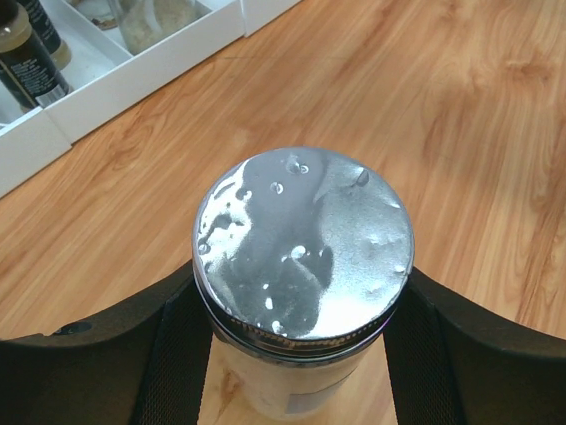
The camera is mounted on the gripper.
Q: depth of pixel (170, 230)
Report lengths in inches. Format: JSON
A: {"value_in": 10.5}
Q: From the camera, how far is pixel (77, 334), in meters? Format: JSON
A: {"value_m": 0.074}
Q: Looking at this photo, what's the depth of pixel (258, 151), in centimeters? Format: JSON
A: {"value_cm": 29.8}
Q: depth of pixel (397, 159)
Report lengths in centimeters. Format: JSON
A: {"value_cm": 29.2}
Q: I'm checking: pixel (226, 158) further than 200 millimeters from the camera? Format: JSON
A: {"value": true}
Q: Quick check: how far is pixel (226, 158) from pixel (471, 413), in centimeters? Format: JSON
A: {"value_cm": 25.0}
